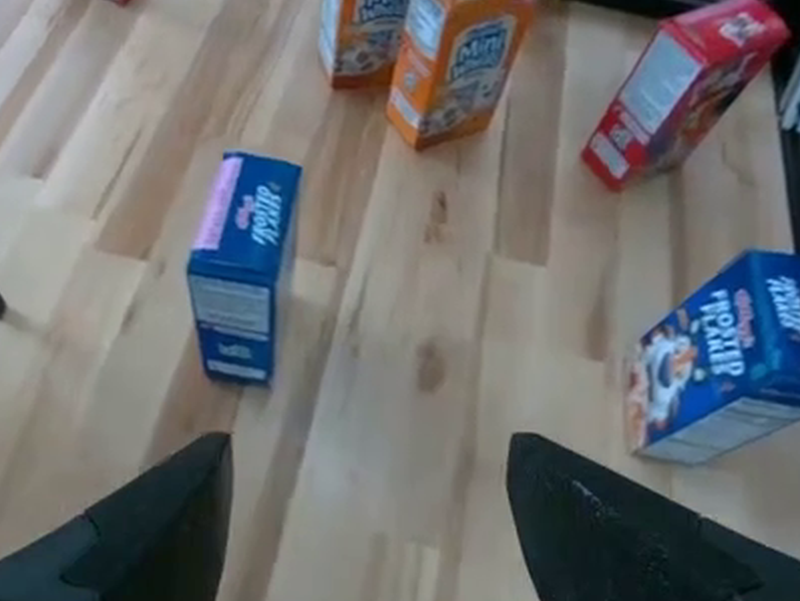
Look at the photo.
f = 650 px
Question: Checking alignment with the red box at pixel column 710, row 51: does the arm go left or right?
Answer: My answer: right.

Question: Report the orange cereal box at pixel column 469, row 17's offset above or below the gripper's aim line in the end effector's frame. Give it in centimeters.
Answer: For the arm to point straight at the orange cereal box at pixel column 469, row 17, its up/down shift in the end effector's frame is 11.4 centimetres up.

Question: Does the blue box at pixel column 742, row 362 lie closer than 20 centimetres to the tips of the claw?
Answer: no

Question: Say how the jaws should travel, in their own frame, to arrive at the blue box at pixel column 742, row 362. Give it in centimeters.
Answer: The TCP reaches the blue box at pixel column 742, row 362 after a tool-frame translation of 19.4 centimetres right, 5.6 centimetres down and 19.6 centimetres forward.

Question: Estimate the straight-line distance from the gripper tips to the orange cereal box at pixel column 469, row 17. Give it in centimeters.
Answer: Around 38.2 centimetres to the orange cereal box at pixel column 469, row 17.

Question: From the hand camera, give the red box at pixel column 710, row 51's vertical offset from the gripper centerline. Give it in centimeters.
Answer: Jog 9.3 centimetres up.

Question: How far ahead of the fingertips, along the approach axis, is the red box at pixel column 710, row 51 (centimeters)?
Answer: Close to 33.4 centimetres.

